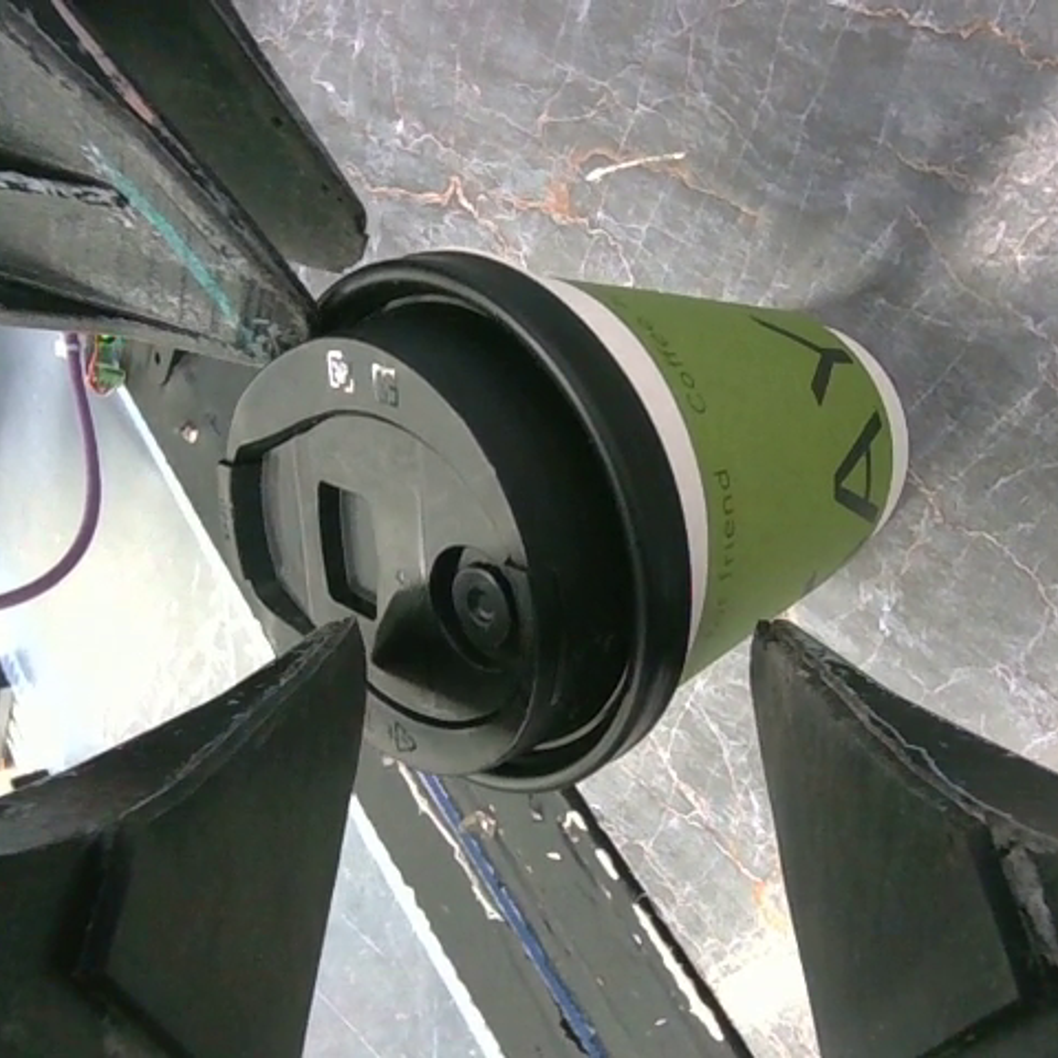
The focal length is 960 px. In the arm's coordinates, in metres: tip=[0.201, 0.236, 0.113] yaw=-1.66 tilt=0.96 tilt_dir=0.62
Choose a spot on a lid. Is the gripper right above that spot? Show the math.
Lid: at (424, 523)
Spot straight below the gripper: (555, 639)
Error right in the image ≈ -0.004 m
Error up in the image ≈ 0.022 m
Image right, in the arm's axes = (cos(yaw), sin(yaw)) = (cos(-1.66), sin(-1.66)) = (-0.089, -0.996)
Image up, in the arm's axes = (-sin(yaw), cos(yaw)) = (0.996, -0.089)
Move = error right × image right + error up × image up = -0.004 × (-0.089, -0.996) + 0.022 × (0.996, -0.089) = (0.022, 0.002) m
Target = tip + move = (0.201, 0.236) + (0.022, 0.002) = (0.223, 0.238) m
Length of the move = √(0.022² + 0.002²) = 0.022 m
Lined up (within 0.02 m)? 0.022 ≥ 0.02, so no
